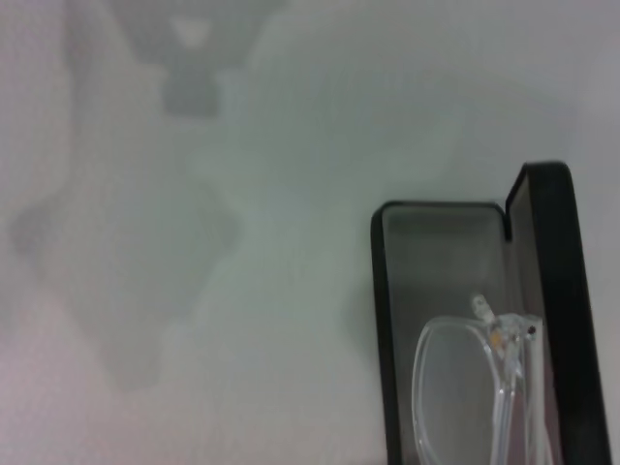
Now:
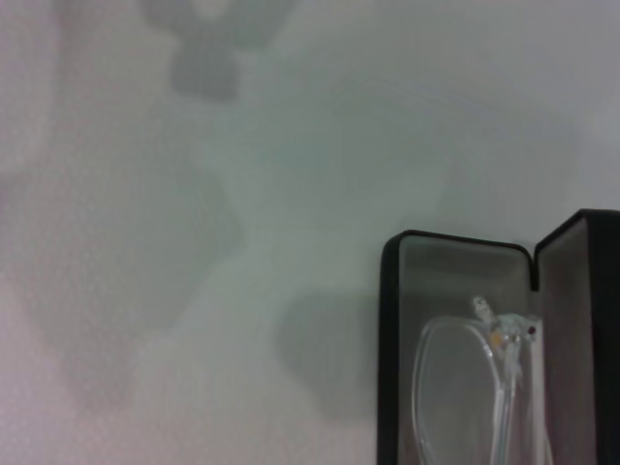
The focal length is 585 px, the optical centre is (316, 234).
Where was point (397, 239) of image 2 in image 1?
[380, 211]
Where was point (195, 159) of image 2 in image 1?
[194, 168]
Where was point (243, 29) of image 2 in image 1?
[221, 50]
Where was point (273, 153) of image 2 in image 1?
[261, 153]
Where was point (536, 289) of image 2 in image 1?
[509, 240]
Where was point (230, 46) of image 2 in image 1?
[211, 66]
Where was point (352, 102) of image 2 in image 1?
[326, 97]
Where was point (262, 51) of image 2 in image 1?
[239, 66]
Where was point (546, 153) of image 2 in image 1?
[514, 115]
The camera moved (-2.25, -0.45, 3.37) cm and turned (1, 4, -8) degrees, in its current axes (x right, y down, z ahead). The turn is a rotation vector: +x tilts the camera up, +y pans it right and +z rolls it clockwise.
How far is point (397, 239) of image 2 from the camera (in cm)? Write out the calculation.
Match in image 1: (380, 211)
Lens distortion: small
With the camera's turn undone = (380, 211) rotated by (-1, -4, 8) degrees = (341, 228)
Shift in x = 341 - 397 = -56 px
Pixels from centre = 341 - 316 = 25 px
Depth = (focal length * move right - pixels from centre * move ahead) / shift = (585 * (-2.25) - 25 * 3.37) / (-56) = (-1316.25 - 84.25) / (-56) = -1400.5 / (-56) = 25.0 cm
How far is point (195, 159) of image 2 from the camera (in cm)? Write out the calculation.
Match in image 1: (194, 168)
Lens distortion: small
With the camera's turn undone = (194, 168) rotated by (-1, -4, 8) degrees = (161, 158)
Shift in x = 161 - 195 = -34 px
Pixels from centre = 161 - 316 = -155 px
Depth = (focal length * move right - pixels from centre * move ahead) / shift = (585 * (-2.25) - (-155) * 3.37) / (-34) = (-1316.25 - (-522.35)) / (-34) = -793.9 / (-34) = 23.3 cm
